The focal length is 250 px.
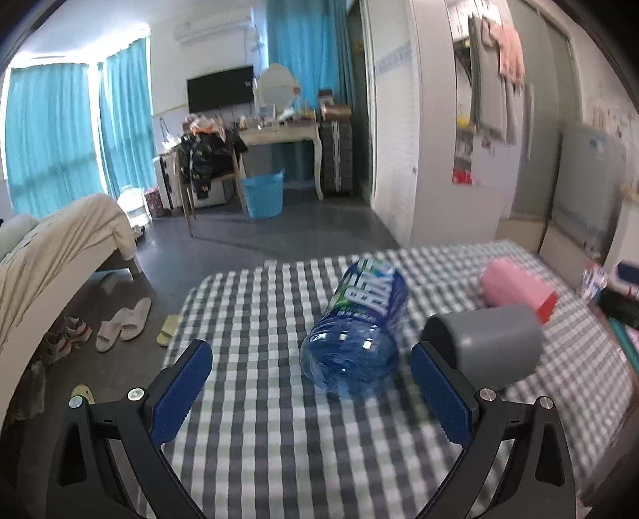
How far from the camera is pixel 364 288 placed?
0.595 feet

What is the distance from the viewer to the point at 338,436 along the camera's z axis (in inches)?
5.80

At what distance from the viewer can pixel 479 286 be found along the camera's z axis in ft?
0.88

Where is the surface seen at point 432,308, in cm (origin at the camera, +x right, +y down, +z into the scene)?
(13.5, 3.8, 25.0)

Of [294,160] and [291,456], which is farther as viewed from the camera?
[294,160]

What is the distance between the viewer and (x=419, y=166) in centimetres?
98.0

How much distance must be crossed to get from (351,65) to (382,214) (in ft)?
5.28

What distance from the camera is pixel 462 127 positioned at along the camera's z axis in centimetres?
85.9

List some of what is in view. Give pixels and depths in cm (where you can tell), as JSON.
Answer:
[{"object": "grey cup", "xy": [491, 343], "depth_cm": 13.4}, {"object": "blue water bottle", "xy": [360, 327]}, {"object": "pink cup", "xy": [515, 286], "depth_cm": 19.7}]

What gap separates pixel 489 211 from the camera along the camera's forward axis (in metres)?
1.10

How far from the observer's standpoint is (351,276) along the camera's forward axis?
0.20 metres

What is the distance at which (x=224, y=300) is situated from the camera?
278 mm

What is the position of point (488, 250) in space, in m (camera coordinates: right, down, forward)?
(0.306, -0.041, 0.345)

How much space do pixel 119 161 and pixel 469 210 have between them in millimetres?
3769

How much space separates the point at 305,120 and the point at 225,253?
1.35 m

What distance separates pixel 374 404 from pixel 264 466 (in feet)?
0.31

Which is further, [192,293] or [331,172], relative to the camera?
[331,172]

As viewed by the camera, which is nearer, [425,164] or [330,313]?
[330,313]
